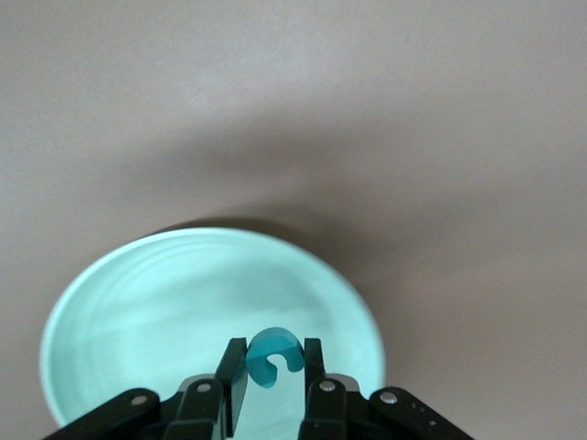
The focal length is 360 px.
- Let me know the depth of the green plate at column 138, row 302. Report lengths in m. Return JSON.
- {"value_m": 0.213}
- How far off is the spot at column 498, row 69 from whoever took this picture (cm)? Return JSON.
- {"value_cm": 19.1}
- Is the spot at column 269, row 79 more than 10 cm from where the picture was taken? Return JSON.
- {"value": true}
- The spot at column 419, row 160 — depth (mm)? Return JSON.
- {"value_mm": 204}
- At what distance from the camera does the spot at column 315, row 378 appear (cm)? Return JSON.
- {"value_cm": 12.4}
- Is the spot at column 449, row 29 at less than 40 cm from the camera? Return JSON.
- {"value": true}
